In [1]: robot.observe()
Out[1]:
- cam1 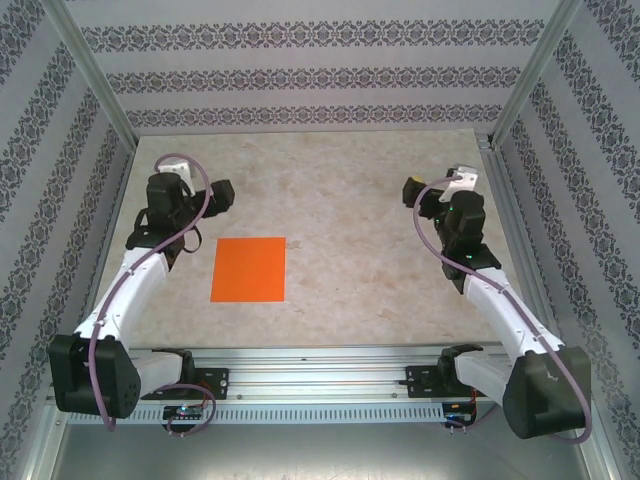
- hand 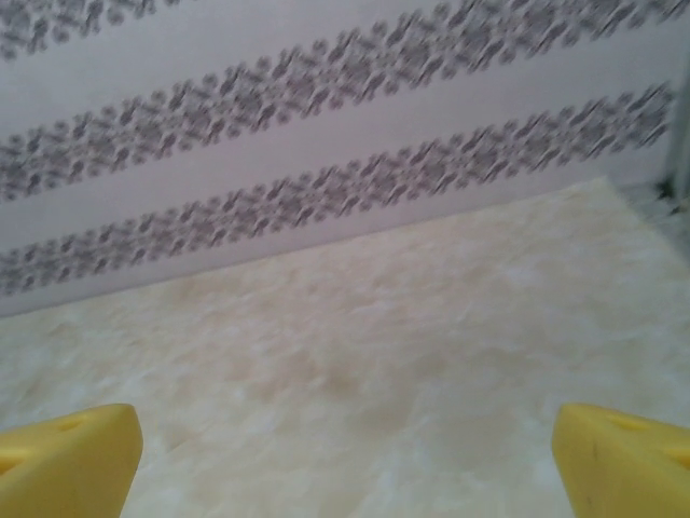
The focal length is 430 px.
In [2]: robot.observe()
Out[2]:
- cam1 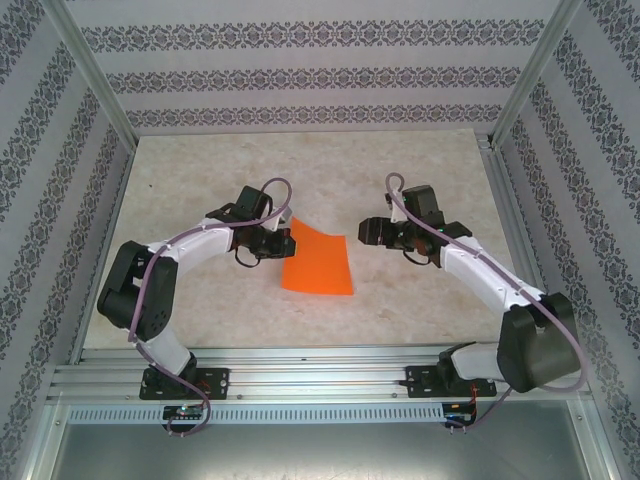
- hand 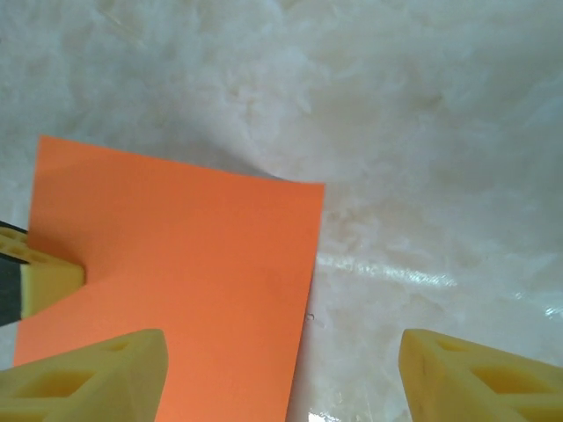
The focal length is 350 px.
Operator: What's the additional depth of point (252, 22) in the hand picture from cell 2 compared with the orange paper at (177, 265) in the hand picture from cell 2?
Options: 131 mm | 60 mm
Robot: 60 mm
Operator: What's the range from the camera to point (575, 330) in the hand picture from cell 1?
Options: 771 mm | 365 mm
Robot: 365 mm
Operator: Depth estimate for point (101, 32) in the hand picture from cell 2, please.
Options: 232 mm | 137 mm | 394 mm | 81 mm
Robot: 394 mm
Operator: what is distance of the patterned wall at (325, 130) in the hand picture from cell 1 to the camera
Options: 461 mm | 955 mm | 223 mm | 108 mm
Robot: 461 mm
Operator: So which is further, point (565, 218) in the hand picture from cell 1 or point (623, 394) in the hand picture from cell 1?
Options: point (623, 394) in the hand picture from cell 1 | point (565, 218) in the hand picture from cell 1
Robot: point (565, 218) in the hand picture from cell 1
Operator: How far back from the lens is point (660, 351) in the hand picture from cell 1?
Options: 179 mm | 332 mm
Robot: 332 mm
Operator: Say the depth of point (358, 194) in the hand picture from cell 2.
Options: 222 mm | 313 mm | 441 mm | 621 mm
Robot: 222 mm
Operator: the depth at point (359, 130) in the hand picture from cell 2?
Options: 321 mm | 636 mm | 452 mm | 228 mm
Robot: 228 mm
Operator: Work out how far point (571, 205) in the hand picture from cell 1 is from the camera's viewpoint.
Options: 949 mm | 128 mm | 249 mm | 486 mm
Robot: 486 mm
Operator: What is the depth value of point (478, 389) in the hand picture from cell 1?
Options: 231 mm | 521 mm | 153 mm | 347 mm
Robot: 347 mm
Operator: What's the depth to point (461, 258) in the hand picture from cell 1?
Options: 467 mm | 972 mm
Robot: 467 mm
